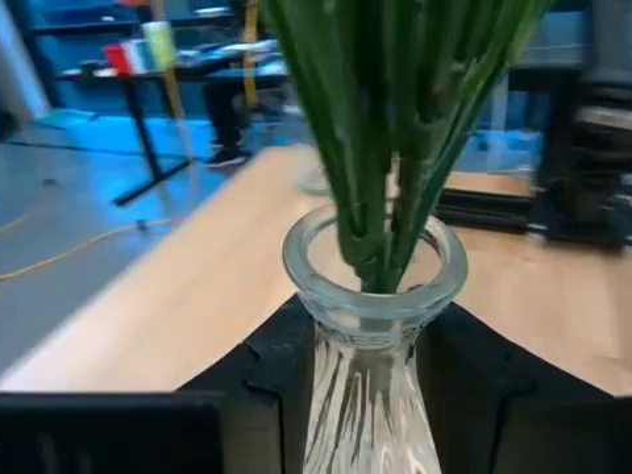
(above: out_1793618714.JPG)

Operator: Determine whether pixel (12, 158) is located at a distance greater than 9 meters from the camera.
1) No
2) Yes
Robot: 1
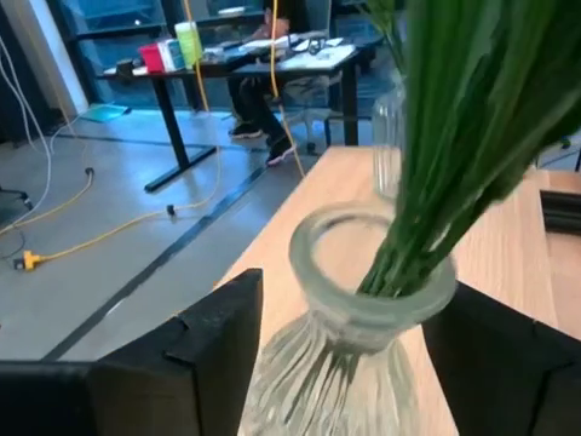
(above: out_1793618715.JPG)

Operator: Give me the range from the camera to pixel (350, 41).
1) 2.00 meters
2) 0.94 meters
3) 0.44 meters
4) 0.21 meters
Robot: 1
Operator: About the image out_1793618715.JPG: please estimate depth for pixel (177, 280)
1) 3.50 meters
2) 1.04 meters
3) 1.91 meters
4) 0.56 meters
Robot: 3
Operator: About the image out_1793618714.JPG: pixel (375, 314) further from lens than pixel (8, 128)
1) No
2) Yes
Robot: 1
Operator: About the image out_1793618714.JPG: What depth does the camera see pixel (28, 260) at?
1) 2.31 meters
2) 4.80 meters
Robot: 1
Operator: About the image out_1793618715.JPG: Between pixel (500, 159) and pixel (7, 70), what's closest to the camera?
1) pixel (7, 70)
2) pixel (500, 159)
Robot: 2
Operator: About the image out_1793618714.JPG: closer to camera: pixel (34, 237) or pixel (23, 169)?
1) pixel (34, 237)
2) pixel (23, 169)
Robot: 1
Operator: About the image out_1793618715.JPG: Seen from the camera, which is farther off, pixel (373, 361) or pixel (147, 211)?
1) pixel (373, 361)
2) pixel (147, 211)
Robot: 2
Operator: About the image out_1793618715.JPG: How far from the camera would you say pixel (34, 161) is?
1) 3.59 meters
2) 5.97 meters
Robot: 1
